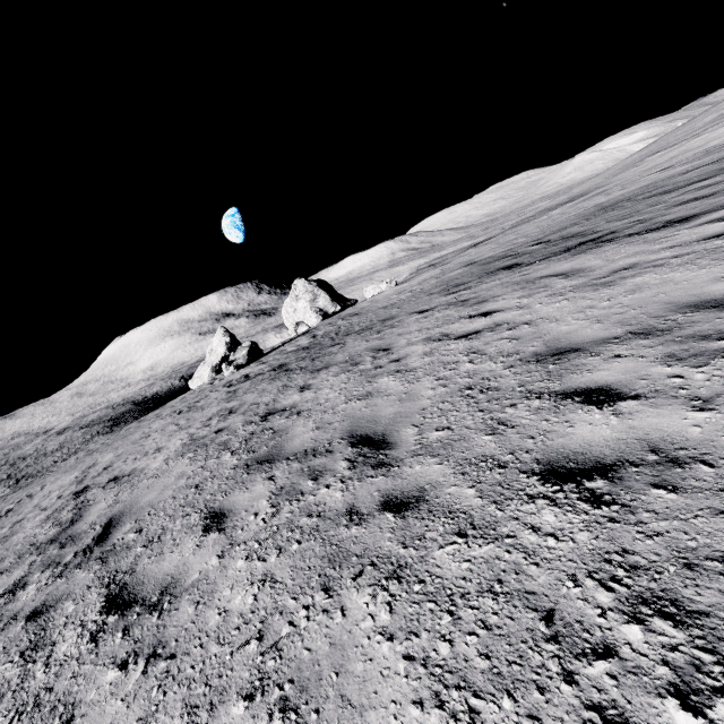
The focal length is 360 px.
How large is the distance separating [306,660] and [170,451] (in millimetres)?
7141

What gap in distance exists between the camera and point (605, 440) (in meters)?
2.71

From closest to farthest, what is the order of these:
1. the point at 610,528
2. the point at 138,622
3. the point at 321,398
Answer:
the point at 610,528, the point at 138,622, the point at 321,398

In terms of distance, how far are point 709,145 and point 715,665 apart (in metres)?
24.4

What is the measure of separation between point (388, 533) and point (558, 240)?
12274 mm

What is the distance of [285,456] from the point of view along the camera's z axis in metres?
4.96

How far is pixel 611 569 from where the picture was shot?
73.8 inches

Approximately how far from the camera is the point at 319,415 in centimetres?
595

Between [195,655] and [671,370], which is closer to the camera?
[195,655]

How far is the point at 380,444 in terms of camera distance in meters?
4.15

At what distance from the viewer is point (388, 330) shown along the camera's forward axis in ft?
32.9

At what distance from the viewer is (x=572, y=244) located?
10023mm

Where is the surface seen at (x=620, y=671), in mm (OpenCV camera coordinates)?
(1073, 1285, 1503)

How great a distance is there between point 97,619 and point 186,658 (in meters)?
1.48

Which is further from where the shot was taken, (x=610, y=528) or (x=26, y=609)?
(x=26, y=609)

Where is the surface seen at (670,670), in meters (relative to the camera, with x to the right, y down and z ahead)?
(1.23, 1.23, 1.45)

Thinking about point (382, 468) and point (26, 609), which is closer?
point (382, 468)

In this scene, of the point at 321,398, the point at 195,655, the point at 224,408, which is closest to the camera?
the point at 195,655

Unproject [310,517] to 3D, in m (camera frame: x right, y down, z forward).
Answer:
(-0.48, 1.45, 3.38)

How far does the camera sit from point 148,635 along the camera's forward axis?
9.30ft

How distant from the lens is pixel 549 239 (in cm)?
1299

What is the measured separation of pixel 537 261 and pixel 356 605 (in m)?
9.72

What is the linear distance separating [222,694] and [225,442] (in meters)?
4.92
